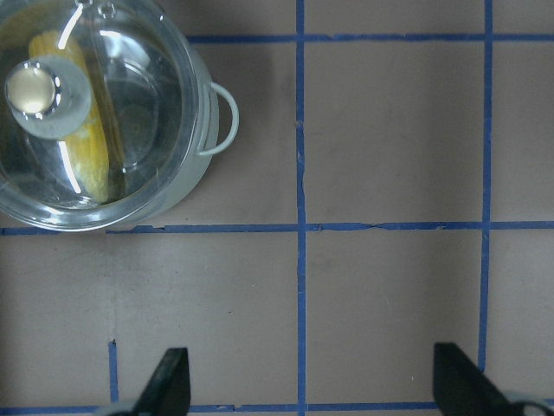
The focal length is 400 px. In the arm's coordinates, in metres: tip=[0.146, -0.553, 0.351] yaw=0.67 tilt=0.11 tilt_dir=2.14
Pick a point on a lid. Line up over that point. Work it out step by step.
Lid: at (75, 90)
Where the gripper would land: (286, 251)
Gap right in the image ≈ -0.176 m
Gap up in the image ≈ 0.158 m
Image right, in the arm's axes = (cos(yaw), sin(yaw)) = (cos(0.67), sin(0.67)) = (0.784, 0.621)
Image up, in the arm's axes = (-sin(yaw), cos(yaw)) = (-0.621, 0.784)
Move = gap right × image right + gap up × image up = -0.176 × (0.784, 0.621) + 0.158 × (-0.621, 0.784) = (-0.236, 0.015) m
New position = tip + move = (0.146, -0.553) + (-0.236, 0.015) = (-0.090, -0.538) m
Distance to move = √((-0.236)² + 0.015²) = 0.236 m
Lined up before moving (within 0.02 m)? 0.236 ≥ 0.02, so no
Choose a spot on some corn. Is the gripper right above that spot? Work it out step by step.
Corn: at (87, 146)
Where the gripper would land: (286, 251)
Gap right in the image ≈ -0.196 m
Gap up in the image ≈ 0.122 m
Image right, in the arm's axes = (cos(yaw), sin(yaw)) = (cos(0.67), sin(0.67)) = (0.784, 0.621)
Image up, in the arm's axes = (-sin(yaw), cos(yaw)) = (-0.621, 0.784)
Move = gap right × image right + gap up × image up = -0.196 × (0.784, 0.621) + 0.122 × (-0.621, 0.784) = (-0.229, -0.026) m
New position = tip + move = (0.146, -0.553) + (-0.229, -0.026) = (-0.083, -0.579) m
Distance to move = √((-0.229)² + (-0.026)²) = 0.230 m
Lined up (within 0.02 m)? 0.230 ≥ 0.02, so no
